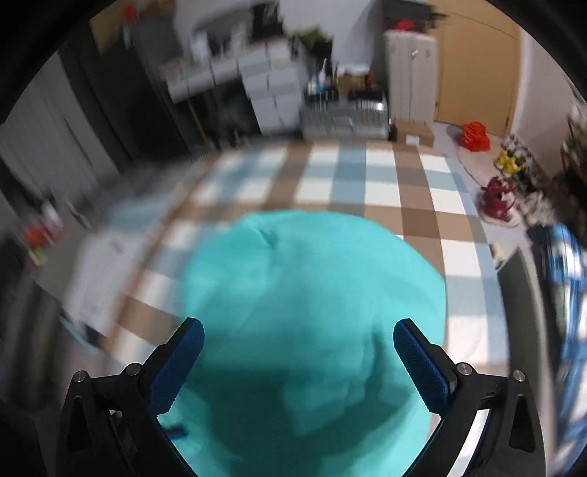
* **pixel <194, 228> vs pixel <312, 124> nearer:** pixel <194, 228>
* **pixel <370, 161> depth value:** 44 cm
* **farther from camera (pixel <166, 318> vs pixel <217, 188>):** pixel <217, 188>
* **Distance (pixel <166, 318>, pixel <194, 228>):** 19 cm
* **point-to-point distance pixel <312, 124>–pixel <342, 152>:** 62 cm
